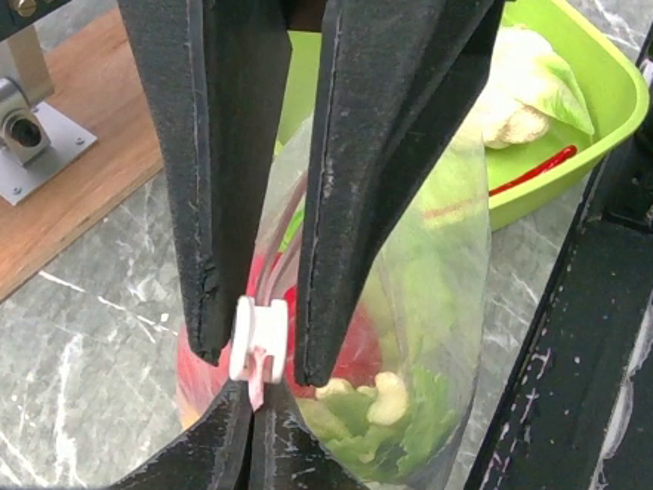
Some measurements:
Query: I need to know whether the white slider @ (x=259, y=335) is less than 2 cm from the hand's fingertips.
Result: no
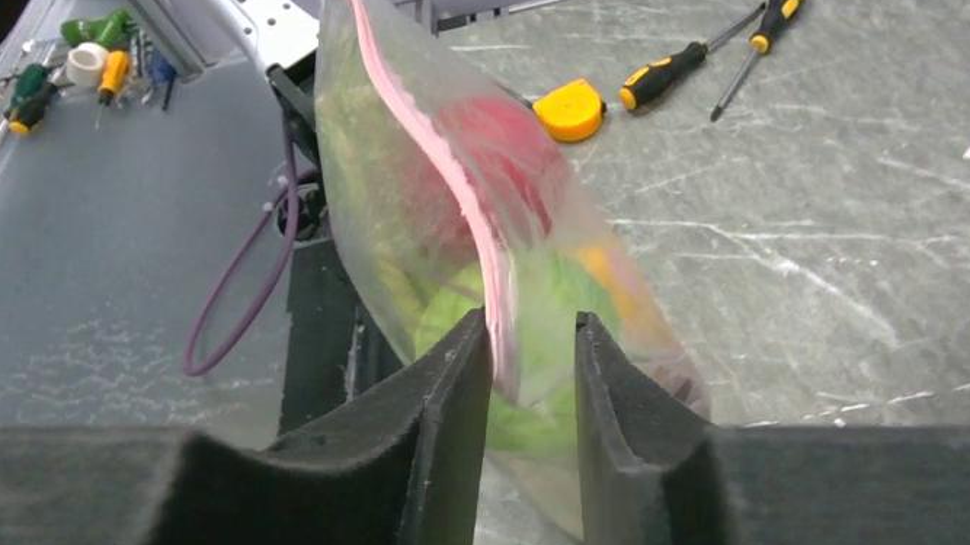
Query: I need to know whether the yellow tape measure @ (x=567, y=115) is less than 30 cm from the hand's fingertips.
Result: no
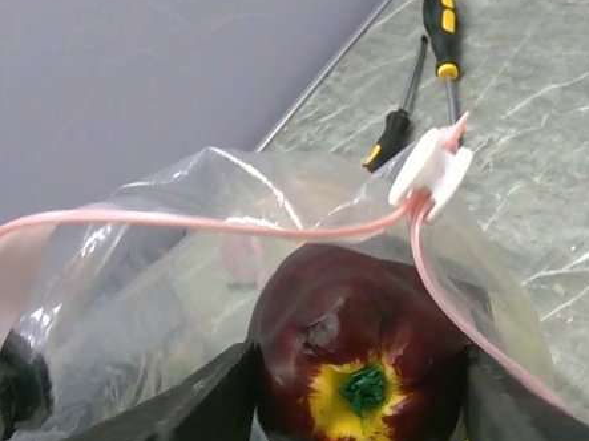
Query: I need to know whether the dark purple ball @ (x=359, y=330) is less than 5 cm from the hand's fingertips.
Result: yes
